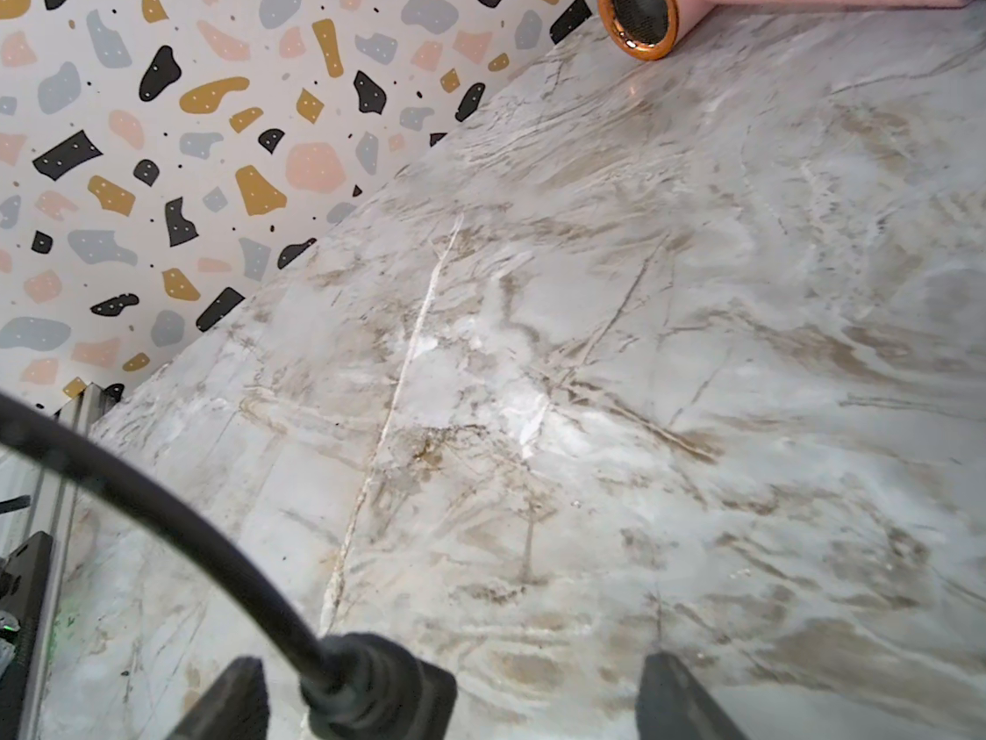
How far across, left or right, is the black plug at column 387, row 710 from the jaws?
12 mm left.

